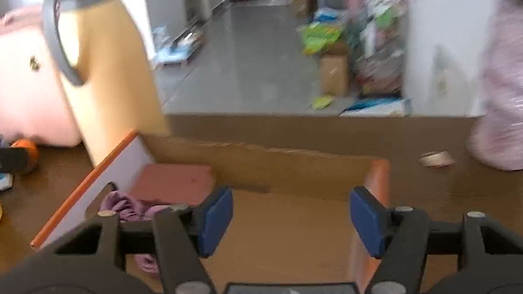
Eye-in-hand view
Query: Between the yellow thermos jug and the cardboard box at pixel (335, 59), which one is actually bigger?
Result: the cardboard box
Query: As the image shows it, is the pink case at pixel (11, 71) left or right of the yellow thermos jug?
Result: left
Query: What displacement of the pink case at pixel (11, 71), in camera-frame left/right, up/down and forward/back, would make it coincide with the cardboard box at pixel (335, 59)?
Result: right: 73.2 cm, up: 26.8 cm, forward: 161.1 cm
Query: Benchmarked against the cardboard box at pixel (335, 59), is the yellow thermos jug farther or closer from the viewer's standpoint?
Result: closer
